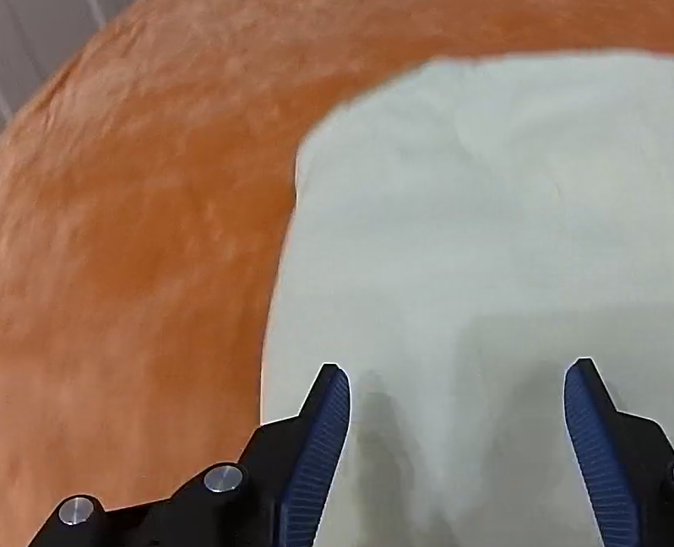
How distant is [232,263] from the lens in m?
0.283

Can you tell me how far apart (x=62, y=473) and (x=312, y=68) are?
1.098ft

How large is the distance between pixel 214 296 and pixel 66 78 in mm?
399

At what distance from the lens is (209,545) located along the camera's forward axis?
66 mm

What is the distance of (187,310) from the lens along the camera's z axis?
27.0 centimetres

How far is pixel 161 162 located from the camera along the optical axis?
35.7 cm

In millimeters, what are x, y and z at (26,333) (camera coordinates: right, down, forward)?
(-197, 38, 284)

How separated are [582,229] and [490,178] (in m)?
0.044

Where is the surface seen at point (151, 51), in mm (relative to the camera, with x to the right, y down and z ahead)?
(-205, -223, 489)

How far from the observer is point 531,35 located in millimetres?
378

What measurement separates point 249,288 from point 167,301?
4.9 centimetres

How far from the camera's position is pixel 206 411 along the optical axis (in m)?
0.231

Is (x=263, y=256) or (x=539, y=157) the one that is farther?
(x=263, y=256)

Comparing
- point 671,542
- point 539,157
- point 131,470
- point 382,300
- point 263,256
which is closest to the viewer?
point 671,542

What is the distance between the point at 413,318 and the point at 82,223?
271 mm

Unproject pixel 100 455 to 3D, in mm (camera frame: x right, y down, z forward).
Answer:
(-119, 87, 225)

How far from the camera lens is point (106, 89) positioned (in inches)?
17.81

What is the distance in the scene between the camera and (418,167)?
0.210m

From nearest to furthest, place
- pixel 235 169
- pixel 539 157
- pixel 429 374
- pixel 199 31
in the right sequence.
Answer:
pixel 429 374 → pixel 539 157 → pixel 235 169 → pixel 199 31

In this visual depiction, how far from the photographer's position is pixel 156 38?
51.2 cm

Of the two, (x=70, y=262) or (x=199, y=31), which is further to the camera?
(x=199, y=31)

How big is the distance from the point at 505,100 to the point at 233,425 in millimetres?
191

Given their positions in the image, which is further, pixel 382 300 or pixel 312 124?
pixel 312 124
